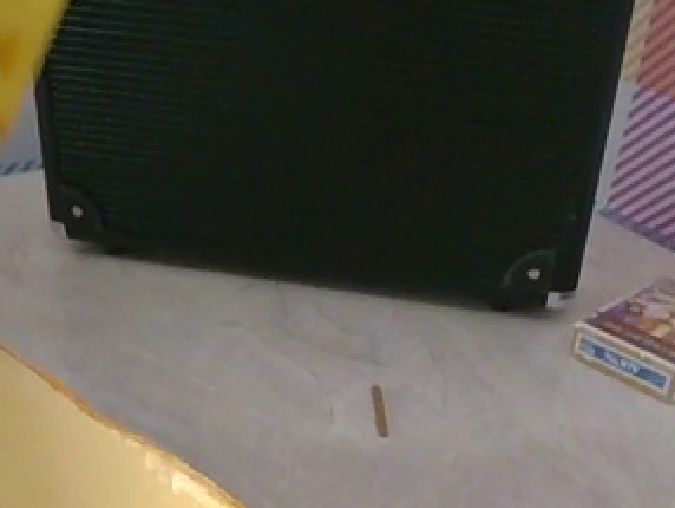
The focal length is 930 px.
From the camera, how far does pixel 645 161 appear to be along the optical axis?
0.644m

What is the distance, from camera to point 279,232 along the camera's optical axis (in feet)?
1.654

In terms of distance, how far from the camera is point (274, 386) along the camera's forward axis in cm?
43.0

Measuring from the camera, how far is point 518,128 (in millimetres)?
448

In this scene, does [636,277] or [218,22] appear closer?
[218,22]

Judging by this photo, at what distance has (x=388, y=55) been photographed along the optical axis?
447mm

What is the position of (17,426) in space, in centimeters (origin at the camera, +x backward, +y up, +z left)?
(-14.2, -2.7, 4.9)

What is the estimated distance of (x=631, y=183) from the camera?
658mm

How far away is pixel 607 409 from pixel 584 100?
0.469ft

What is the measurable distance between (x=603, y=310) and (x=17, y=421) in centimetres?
37.8

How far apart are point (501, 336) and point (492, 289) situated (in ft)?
0.085

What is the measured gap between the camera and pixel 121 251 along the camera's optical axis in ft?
1.799

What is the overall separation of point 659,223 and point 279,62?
0.315 metres

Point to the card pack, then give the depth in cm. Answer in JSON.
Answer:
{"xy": [666, 336], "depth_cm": 45.1}

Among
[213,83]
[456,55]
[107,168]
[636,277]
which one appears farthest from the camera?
[636,277]

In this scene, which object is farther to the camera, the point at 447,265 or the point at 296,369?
the point at 447,265

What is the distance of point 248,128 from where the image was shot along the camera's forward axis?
48.1 centimetres

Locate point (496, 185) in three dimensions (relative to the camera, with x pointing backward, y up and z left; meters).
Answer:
(-0.463, 0.033, -0.079)
